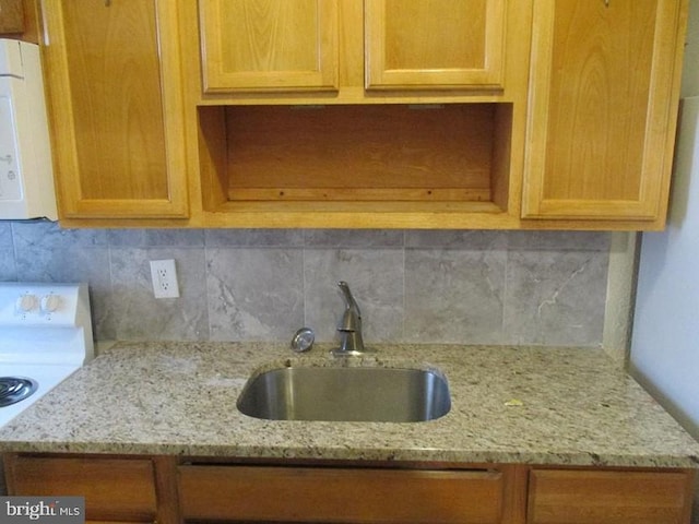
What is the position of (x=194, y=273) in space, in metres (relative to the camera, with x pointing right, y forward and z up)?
(-0.51, 1.65, -0.04)

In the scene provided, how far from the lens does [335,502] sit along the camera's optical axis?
1.12m

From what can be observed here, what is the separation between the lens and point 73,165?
130 centimetres

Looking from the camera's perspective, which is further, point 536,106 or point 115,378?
point 115,378

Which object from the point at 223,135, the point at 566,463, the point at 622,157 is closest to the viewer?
the point at 566,463

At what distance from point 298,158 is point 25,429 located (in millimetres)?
1025

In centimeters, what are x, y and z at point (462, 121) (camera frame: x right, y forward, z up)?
(35, 154, 44)

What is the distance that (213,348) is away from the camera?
5.34 ft

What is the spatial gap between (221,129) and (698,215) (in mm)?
1335

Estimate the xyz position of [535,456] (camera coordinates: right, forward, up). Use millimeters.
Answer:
(392, 1043, -411)

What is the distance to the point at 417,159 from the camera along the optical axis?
5.16 ft

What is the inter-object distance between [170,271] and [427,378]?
901mm

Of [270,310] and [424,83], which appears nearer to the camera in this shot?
[424,83]

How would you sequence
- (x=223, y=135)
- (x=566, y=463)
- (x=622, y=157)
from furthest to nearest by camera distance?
(x=223, y=135)
(x=622, y=157)
(x=566, y=463)

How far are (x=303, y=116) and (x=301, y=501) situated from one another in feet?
3.61

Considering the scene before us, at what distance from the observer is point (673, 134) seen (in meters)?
1.21

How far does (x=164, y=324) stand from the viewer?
1.68m

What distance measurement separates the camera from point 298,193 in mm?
1599

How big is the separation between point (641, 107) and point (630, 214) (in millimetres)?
261

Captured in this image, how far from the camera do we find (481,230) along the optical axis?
62.4 inches

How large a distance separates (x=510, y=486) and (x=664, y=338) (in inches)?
26.2

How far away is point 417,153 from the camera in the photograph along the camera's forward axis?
1.57 m

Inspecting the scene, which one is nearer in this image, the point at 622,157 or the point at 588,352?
the point at 622,157
